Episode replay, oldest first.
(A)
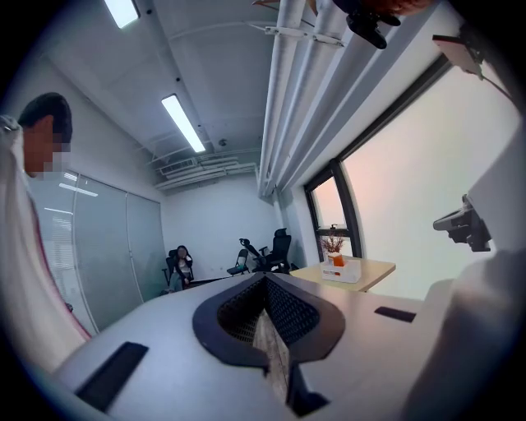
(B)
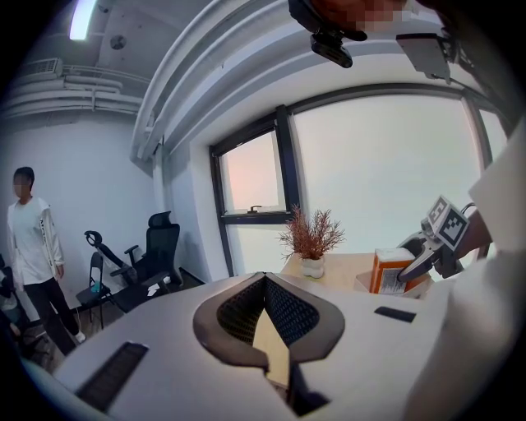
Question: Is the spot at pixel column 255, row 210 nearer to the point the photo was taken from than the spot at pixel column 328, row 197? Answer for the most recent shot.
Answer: Nope.

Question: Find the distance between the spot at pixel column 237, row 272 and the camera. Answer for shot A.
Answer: 246 cm.

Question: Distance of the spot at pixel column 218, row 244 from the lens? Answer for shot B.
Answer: 143 cm.

